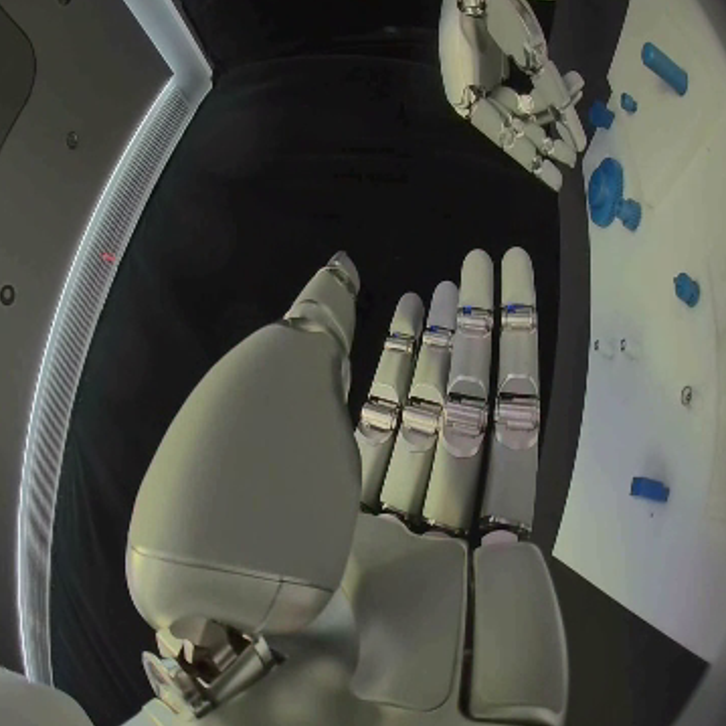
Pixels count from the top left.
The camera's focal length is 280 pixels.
1. Report the point-to-point distance between the point at (128, 136) and the point at (174, 77).
[A] 14.3 cm
[B] 31.0 cm
B
2. Report the point-to-point distance between the point at (104, 427) and the point at (142, 164).
[A] 123.1 cm
[B] 84.1 cm
B
3. Report the point-to-point distance between the point at (409, 164) and the point at (160, 340).
[A] 55.1 cm
[B] 83.0 cm
B
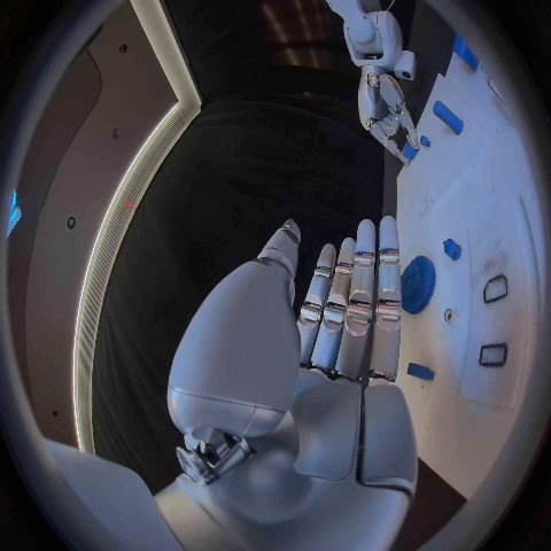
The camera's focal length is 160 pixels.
4. Report the point-to-point distance between the point at (304, 251) and the point at (204, 245).
[A] 195.7 cm
[B] 43.3 cm
[C] 71.5 cm
[D] 118.3 cm
B
5. Report the point-to-point distance between the point at (195, 256) and the point at (231, 116).
[A] 152.3 cm
[B] 79.3 cm
B
6. Report the point-to-point distance between the point at (142, 344) and the point at (321, 185).
[A] 193.2 cm
[B] 107.8 cm
B
